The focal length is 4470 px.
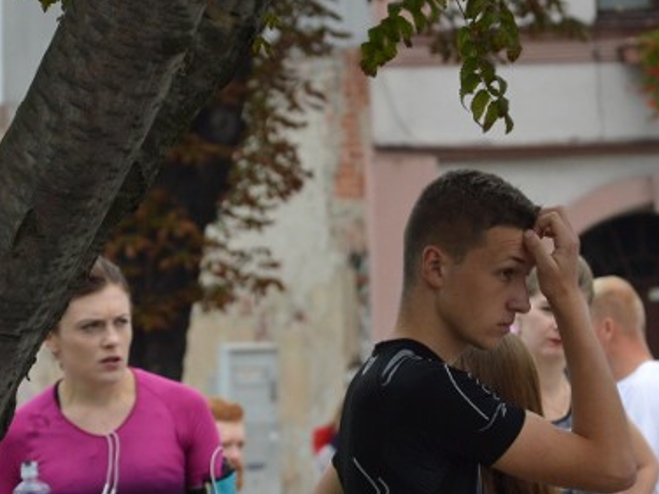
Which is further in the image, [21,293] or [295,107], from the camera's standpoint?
[295,107]

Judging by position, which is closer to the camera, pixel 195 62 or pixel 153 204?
pixel 195 62

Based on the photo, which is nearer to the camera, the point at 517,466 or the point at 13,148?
the point at 13,148

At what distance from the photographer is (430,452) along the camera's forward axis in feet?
27.6

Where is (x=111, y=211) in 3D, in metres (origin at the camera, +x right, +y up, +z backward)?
(-0.35, 0.06, -7.17)

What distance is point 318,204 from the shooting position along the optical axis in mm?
46867

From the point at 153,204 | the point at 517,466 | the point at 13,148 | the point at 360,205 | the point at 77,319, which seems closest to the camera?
the point at 13,148

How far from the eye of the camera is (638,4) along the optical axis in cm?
4401

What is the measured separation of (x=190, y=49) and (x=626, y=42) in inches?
1413

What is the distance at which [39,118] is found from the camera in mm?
6736

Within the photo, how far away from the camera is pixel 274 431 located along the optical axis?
47.4m

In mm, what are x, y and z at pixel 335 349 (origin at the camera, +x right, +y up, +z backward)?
(65, -1084, -47272)

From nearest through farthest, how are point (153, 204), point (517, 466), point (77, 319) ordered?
point (517, 466), point (77, 319), point (153, 204)

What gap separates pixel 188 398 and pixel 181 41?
6.19m

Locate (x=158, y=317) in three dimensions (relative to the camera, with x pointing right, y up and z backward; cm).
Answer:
(-112, -46, -2922)

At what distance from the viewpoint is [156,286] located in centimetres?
2954

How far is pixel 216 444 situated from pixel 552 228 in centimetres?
420

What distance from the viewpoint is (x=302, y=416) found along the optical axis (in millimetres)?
47284

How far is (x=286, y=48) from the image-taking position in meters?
29.5

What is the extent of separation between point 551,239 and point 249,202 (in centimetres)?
2160

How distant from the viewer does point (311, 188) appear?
153 ft

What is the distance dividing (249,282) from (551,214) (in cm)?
2277

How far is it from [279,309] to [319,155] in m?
1.97
